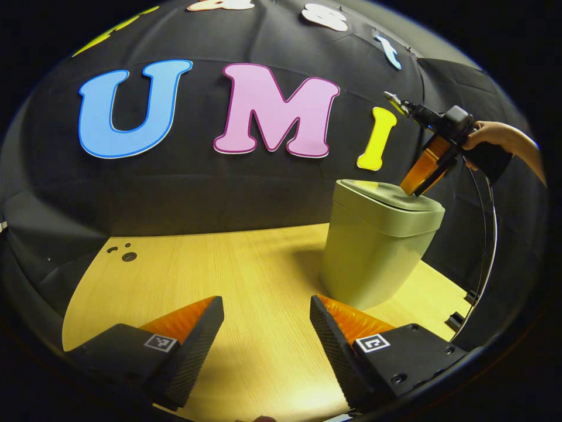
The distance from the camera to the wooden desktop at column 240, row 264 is 18.3 inches.
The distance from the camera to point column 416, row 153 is 31.1 inches.
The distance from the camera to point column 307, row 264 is 19.6 inches.
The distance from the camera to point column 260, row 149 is 19.1 inches.
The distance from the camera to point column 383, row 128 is 24.5 inches.
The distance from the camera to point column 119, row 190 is 14.7 inches.
